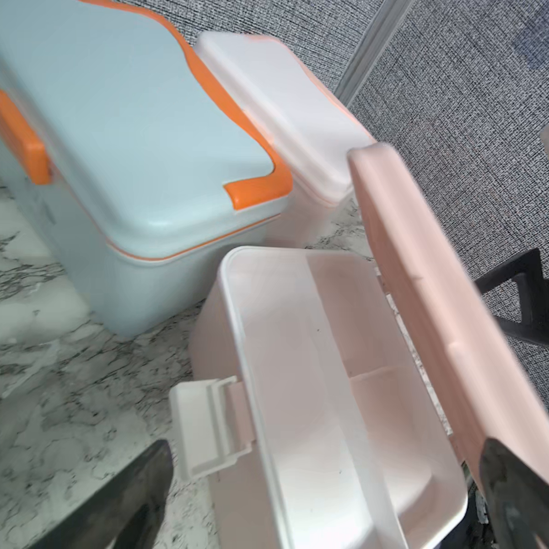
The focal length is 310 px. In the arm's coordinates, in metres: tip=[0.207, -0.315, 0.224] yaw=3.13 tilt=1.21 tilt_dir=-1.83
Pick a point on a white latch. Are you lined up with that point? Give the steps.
White latch: pixel (213, 437)
Where the gripper would land if it went straight down: (169, 505)
Gap right in the image ≈ -0.009 m, after correcting for the viewing angle (in raw pixels, the point is right of the landing spot)
Gap up in the image ≈ 0.021 m
Image right, in the arm's axes = (cos(yaw), sin(yaw)) = (cos(3.13), sin(3.13)) = (-1.000, 0.012)
Image up, in the arm's axes = (-sin(yaw), cos(yaw)) = (-0.012, -1.000)
Move = gap right · image right + gap up · image up = -0.009 · (-1.000, 0.012) + 0.021 · (-0.012, -1.000) = (0.009, -0.021) m
New position = tip + move = (0.207, -0.315) + (0.009, -0.021) = (0.216, -0.336) m
Distance to move = √(0.009² + (-0.021)²) = 0.023 m
Lined up (within 0.02 m)? 0.023 ≥ 0.02, so no
